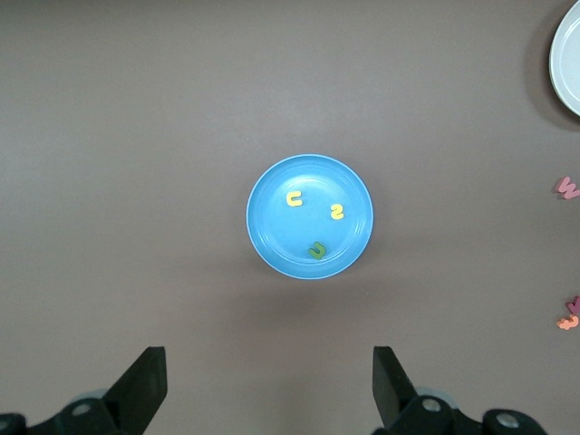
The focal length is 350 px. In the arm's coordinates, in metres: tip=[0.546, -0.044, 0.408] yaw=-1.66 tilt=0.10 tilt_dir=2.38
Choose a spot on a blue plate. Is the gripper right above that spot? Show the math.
Blue plate: pixel (309, 215)
Where the gripper would land: (302, 218)
Offset right in the picture ≈ 0.012 m
Offset up in the picture ≈ 0.005 m
Picture right, in the arm's axes = (cos(yaw), sin(yaw)) = (cos(-1.66), sin(-1.66)) = (-0.089, -0.996)
Picture up, in the arm's axes = (-sin(yaw), cos(yaw)) = (0.996, -0.089)
Move = offset right · picture right + offset up · picture up = 0.012 · (-0.089, -0.996) + 0.005 · (0.996, -0.089) = (0.004, -0.012) m
New position = tip + move = (0.546, -0.044) + (0.004, -0.012) = (0.550, -0.056) m
Distance to move = √(0.004² + (-0.012)²) = 0.013 m
Lined up (within 0.02 m)? 0.013 < 0.02, so yes
